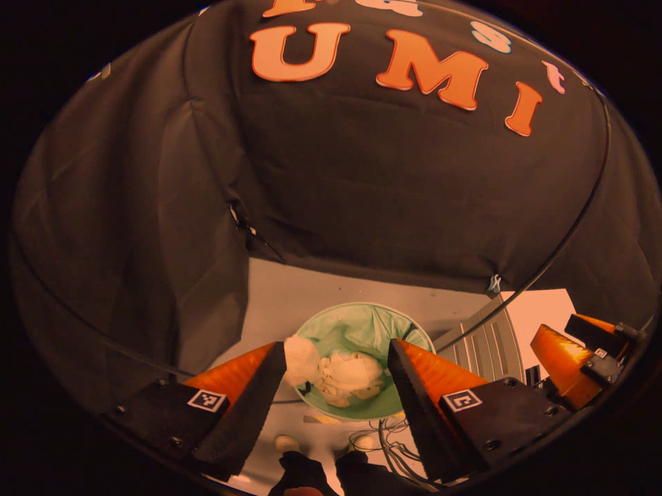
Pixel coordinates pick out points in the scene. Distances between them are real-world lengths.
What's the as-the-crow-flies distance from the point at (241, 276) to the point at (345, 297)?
roughly 58.9 centimetres
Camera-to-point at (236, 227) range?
Depth: 101.3 centimetres.
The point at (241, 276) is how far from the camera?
Looks like 107.2 centimetres.
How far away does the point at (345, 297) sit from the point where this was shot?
Estimated at 122.4 centimetres.
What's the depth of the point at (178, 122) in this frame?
Maybe 50.1 centimetres.
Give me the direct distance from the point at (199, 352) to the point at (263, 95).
118.7 centimetres or so.
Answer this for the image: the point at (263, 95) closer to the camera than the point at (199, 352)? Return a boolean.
true
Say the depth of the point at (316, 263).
It's about 117.4 centimetres away.
